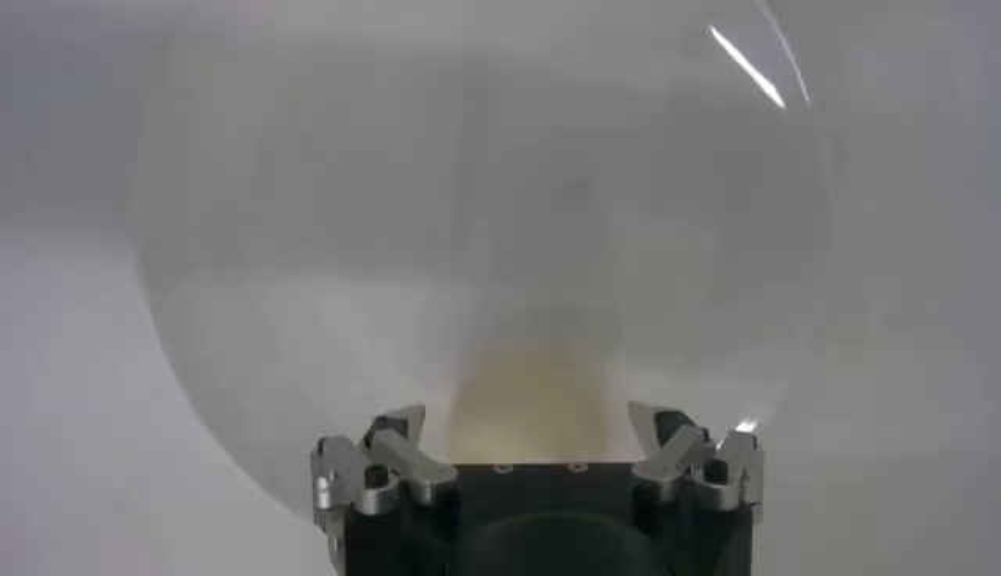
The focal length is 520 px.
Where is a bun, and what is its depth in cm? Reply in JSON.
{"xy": [532, 404], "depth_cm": 25.5}
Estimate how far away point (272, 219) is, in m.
0.230
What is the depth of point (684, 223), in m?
0.253
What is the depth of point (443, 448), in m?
0.248
